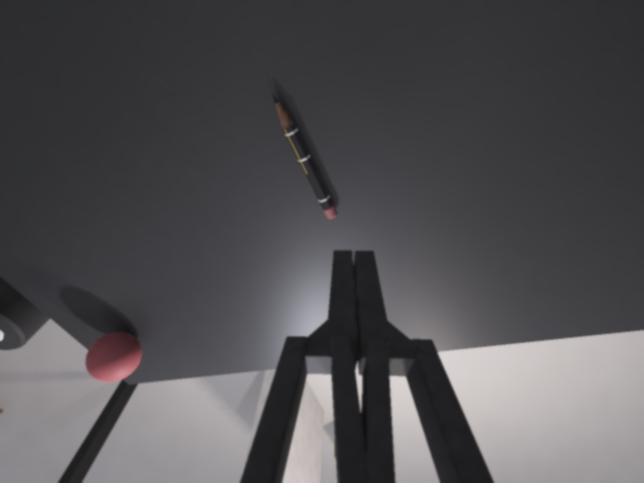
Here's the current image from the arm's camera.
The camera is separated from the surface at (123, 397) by 64 inches.
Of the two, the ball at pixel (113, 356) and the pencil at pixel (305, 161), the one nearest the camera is the pencil.
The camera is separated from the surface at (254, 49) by 7 inches.
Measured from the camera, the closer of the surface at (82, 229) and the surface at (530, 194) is the surface at (530, 194).
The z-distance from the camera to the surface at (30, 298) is 14 inches.
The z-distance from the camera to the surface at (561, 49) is 7 inches.
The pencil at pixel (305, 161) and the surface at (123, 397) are 77 inches apart.
